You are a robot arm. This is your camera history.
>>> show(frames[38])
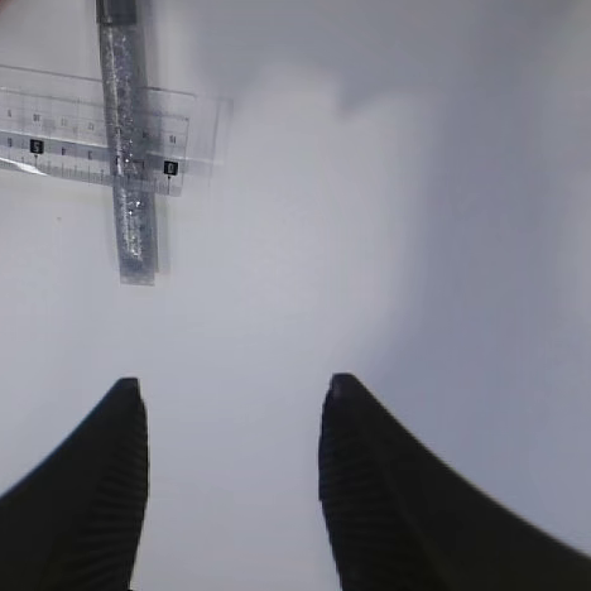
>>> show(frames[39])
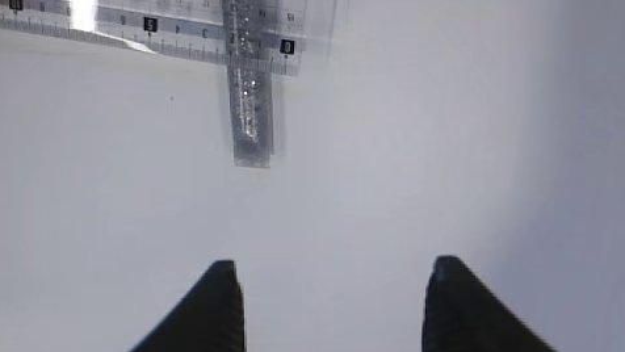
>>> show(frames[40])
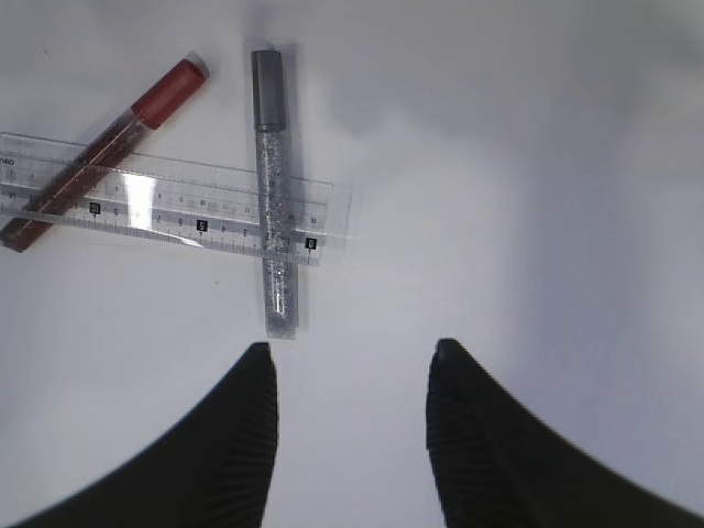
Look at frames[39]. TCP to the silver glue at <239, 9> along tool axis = 127 millimeters
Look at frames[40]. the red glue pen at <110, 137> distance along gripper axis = 142 millimeters
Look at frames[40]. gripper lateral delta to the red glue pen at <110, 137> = Left 103 millimeters
